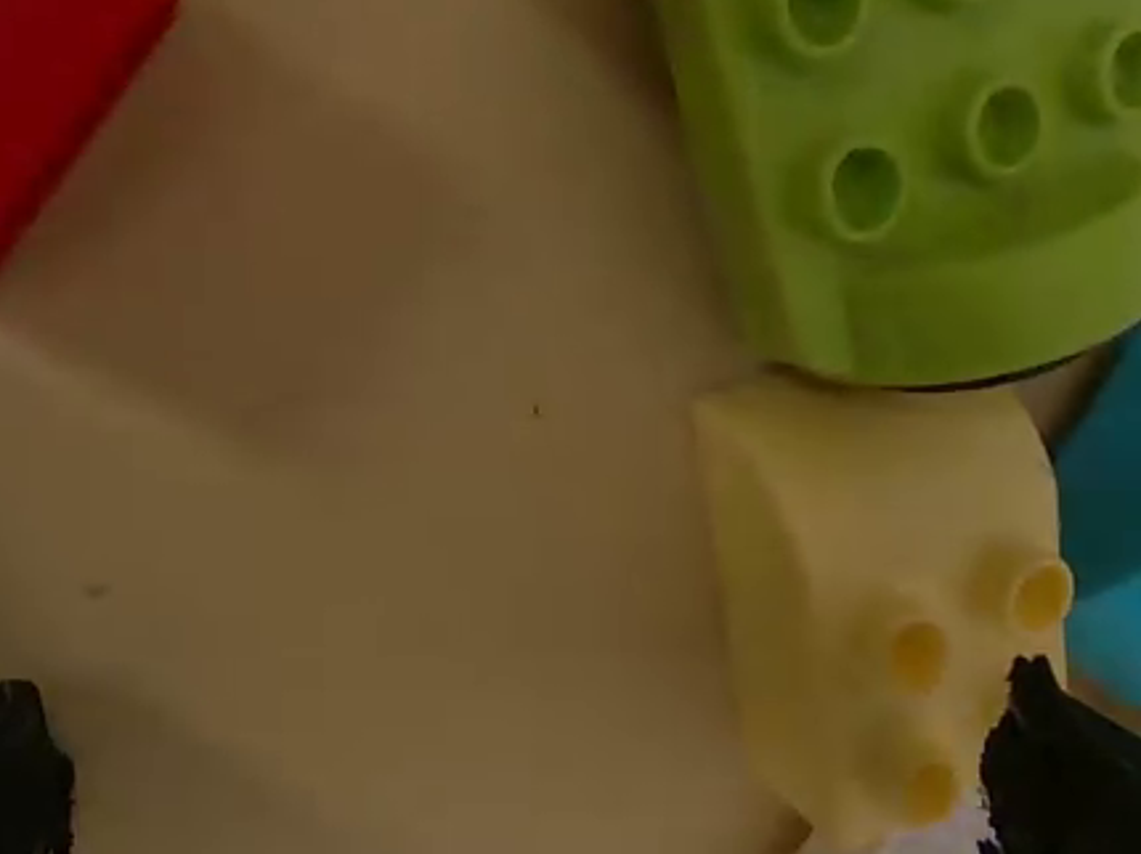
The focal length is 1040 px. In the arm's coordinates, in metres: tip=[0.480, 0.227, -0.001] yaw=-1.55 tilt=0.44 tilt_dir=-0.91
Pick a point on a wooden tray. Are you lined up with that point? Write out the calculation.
Wooden tray: pixel (359, 470)
Where the gripper would land: (457, 661)
Error right in the picture ~ -0.011 m
Error up in the picture ~ 0.022 m
Picture right, in the arm's axes = (cos(yaw), sin(yaw)) = (cos(-1.55), sin(-1.55)) = (0.021, -1.000)
Picture up, in the arm's axes = (-sin(yaw), cos(yaw)) = (1.000, 0.021)
Move = error right * picture right + error up * picture up = -0.011 * (0.021, -1.000) + 0.022 * (1.000, 0.021) = (0.022, 0.011) m
New position = tip + move = (0.480, 0.227) + (0.022, 0.011) = (0.502, 0.238) m
Distance to move = sqrt(0.022**2 + 0.011**2) = 0.025 m
Lined up (within 0.02 m)? 0.025 >= 0.02, so no
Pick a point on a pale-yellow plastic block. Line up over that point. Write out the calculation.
Pale-yellow plastic block: pixel (805, 560)
Where the gripper would land: (457, 661)
Error right in the picture ~ 0.029 m
Error up in the picture ~ 0.014 m
Picture right, in the arm's axes = (cos(yaw), sin(yaw)) = (cos(-1.55), sin(-1.55)) = (0.021, -1.000)
Picture up, in the arm's axes = (-sin(yaw), cos(yaw)) = (1.000, 0.021)
Move = error right * picture right + error up * picture up = 0.029 * (0.021, -1.000) + 0.014 * (1.000, 0.021) = (0.015, -0.029) m
New position = tip + move = (0.480, 0.227) + (0.015, -0.029) = (0.495, 0.198) m
Distance to move = sqrt(0.015**2 + (-0.029)**2) = 0.033 m
Lined up before the move (within 0.02 m)? 0.033 >= 0.02, so no
